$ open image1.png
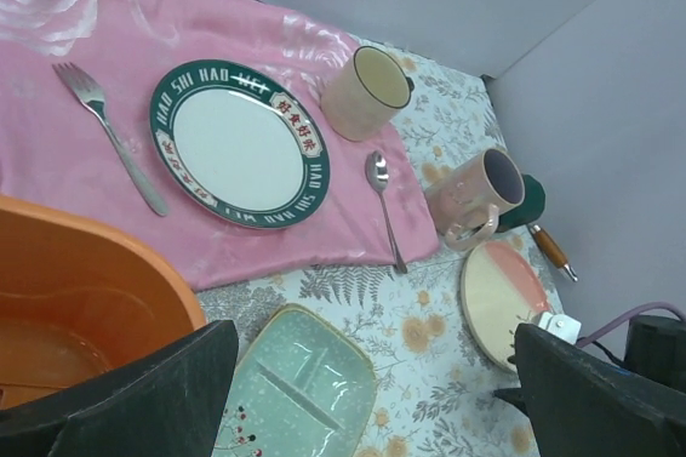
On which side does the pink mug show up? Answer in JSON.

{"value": "right"}

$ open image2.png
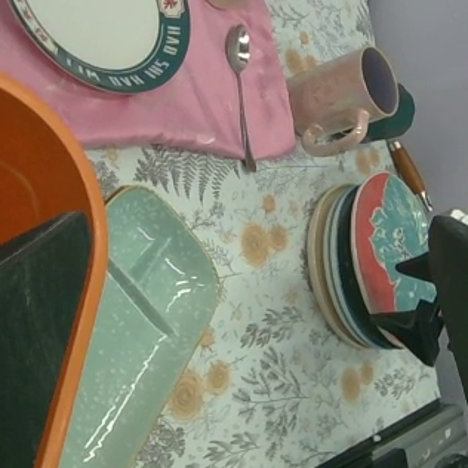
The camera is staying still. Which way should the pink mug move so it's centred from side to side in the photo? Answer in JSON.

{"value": "left"}

